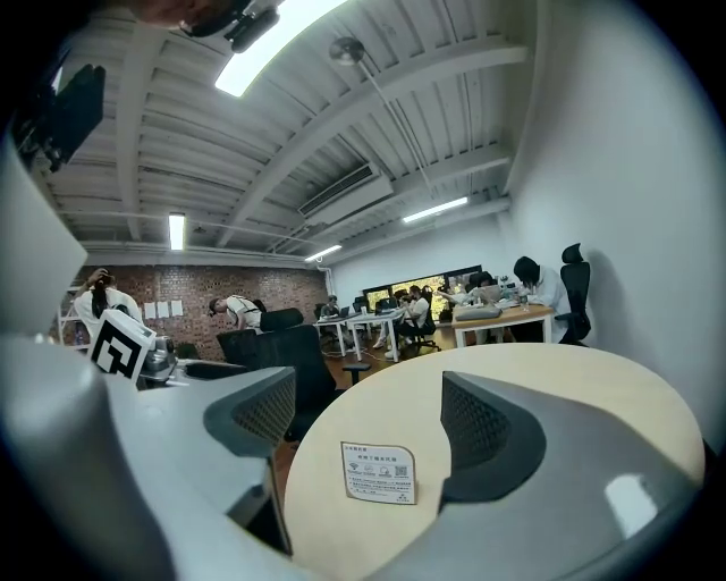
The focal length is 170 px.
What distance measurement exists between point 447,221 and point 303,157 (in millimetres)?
2931

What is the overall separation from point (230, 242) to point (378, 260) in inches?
146.19

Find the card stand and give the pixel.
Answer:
(378, 472)

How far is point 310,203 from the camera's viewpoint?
2400 millimetres

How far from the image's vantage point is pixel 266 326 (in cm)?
109.8

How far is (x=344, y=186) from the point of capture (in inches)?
82.21

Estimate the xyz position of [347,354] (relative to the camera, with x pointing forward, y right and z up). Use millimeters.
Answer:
(3232, -370, -1295)

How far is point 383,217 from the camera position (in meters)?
3.89

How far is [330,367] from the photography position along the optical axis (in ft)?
8.95

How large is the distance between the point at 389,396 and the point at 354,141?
2.39 m

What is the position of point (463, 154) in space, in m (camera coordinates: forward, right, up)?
(1.929, 1.411, 1.953)

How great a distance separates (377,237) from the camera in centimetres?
433.3

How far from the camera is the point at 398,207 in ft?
11.42

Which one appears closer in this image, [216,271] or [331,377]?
[331,377]

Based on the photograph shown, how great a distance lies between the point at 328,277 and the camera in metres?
5.44

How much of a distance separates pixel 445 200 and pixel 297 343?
390.2 cm

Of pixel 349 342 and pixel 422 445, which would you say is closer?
pixel 422 445
